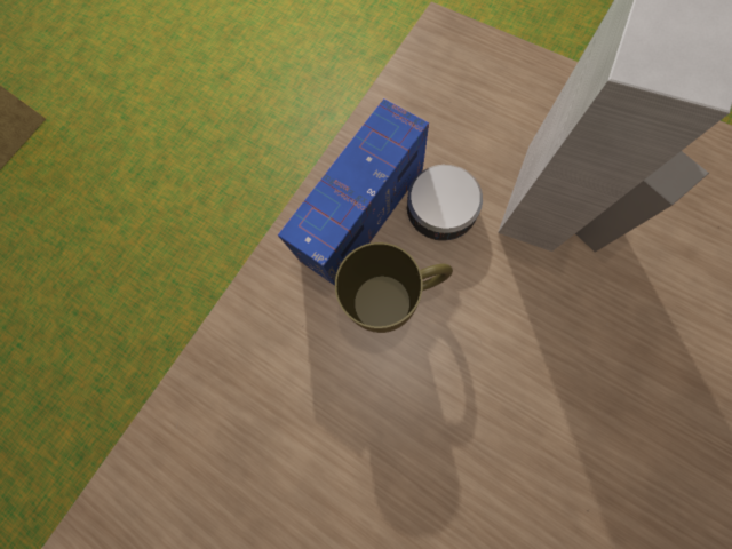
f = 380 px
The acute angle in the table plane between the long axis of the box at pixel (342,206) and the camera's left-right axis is 55 deg.
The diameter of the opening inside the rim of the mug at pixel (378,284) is 7.7 centimeters.
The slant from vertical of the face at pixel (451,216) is 90 deg.
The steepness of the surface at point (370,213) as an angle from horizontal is 89 deg.
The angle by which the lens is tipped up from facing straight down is 15 deg.
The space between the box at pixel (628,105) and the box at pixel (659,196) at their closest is 1.2 centimeters.
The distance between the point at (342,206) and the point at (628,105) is 23.4 centimeters.
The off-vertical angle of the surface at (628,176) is 0 deg.
